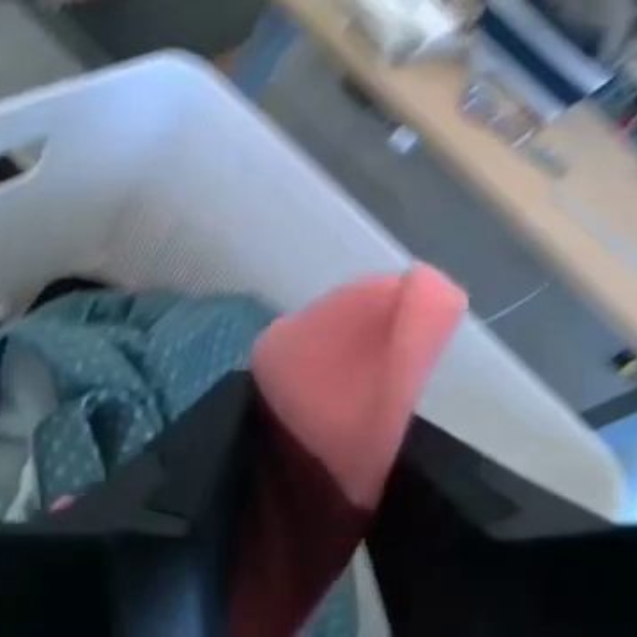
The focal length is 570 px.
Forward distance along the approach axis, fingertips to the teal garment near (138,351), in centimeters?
15.8cm
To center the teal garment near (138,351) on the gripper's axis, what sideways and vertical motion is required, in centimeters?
6.0cm to the left, 5.6cm down
